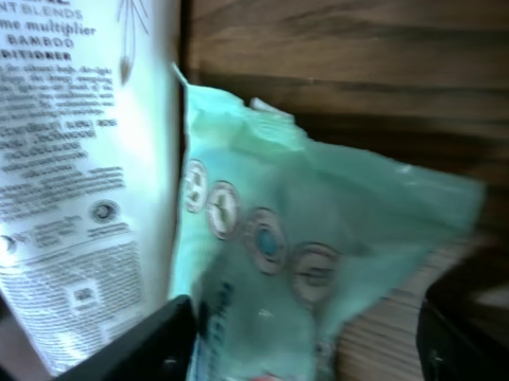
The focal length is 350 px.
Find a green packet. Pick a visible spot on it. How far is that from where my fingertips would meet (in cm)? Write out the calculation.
Where the fingertips would meet: pixel (305, 315), depth ≈ 9.5 cm
Green packet: pixel (315, 218), depth ≈ 7.9 cm
Forward = object depth − fingertip depth = 7.9 − 9.5 = -1.6 cm
Right of the fingertips ≈ 0.2 cm
Down from the fingertips ≈ -2.8 cm
Straight-line distance = √(forward² + right² + down²) = √((-1.6)² + 0.2² + (-2.8)²) = 3.2 cm
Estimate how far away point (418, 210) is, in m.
0.078
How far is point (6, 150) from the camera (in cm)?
8.8
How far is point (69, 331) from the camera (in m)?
0.118
